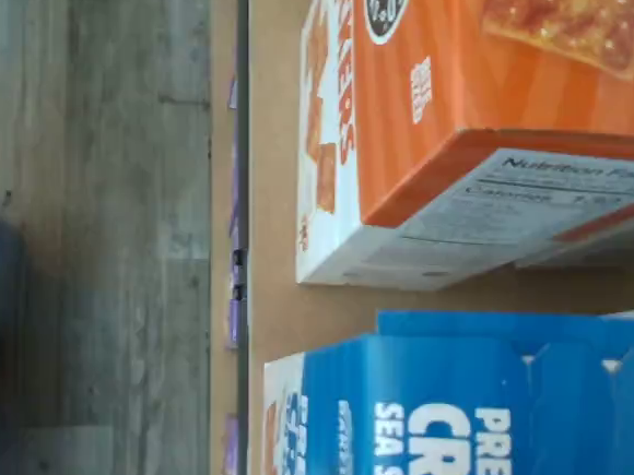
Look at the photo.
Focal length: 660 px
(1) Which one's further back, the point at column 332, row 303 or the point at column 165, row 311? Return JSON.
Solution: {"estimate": "point at column 165, row 311"}
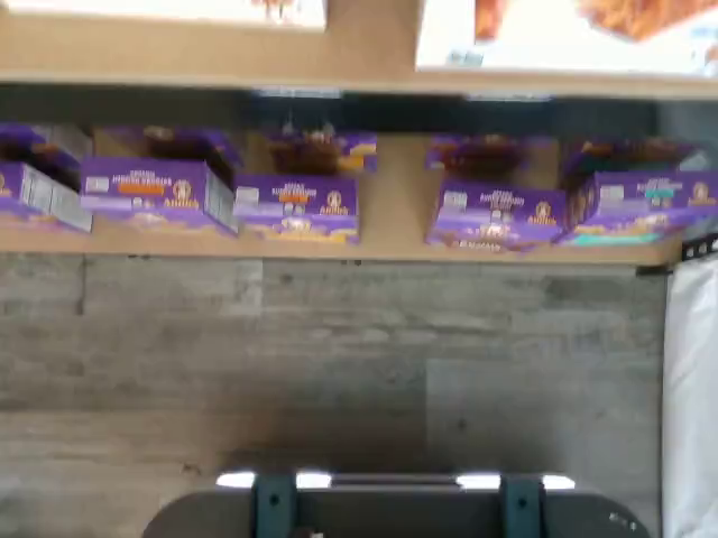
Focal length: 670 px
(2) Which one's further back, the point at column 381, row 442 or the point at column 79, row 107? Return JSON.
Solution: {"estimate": "point at column 381, row 442"}
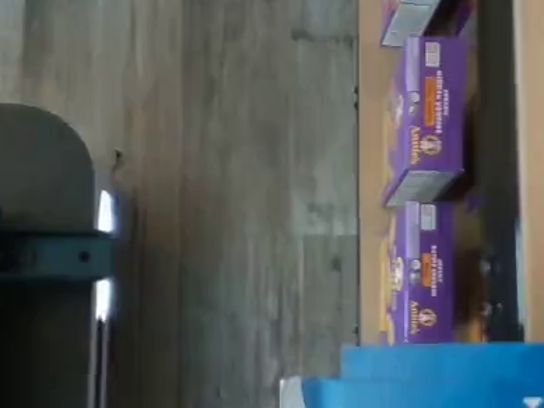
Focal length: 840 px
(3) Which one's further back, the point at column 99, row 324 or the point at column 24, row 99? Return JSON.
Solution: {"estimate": "point at column 24, row 99"}
